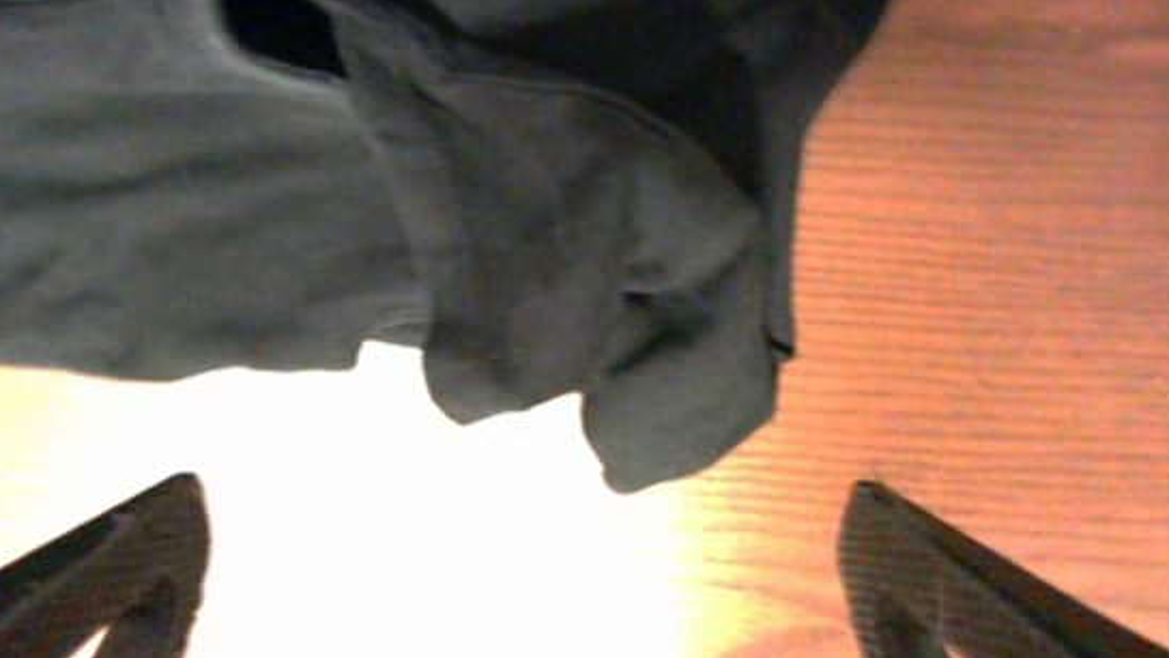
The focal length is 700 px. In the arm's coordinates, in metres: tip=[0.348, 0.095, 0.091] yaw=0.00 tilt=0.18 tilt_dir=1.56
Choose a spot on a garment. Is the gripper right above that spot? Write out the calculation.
Garment: pixel (151, 205)
Spot straight below the gripper: (526, 328)
Offset right in the image: about -0.101 m
Offset up in the image: about 0.030 m
Image right, in the arm's axes = (cos(yaw), sin(yaw)) = (cos(0.00), sin(0.00)) = (1.000, 0.000)
Image up, in the arm's axes = (-sin(yaw), cos(yaw)) = (0.000, 1.000)
Move = offset right * image right + offset up * image up = -0.101 * (1.000, 0.000) + 0.030 * (0.000, 1.000) = (-0.101, 0.030) m
New position = tip + move = (0.348, 0.095) + (-0.101, 0.030) = (0.247, 0.125) m
Distance to move = sqrt((-0.101)^2 + 0.030^2) = 0.105 m
Lined up (within 0.02 m)? 0.105 >= 0.02, so no
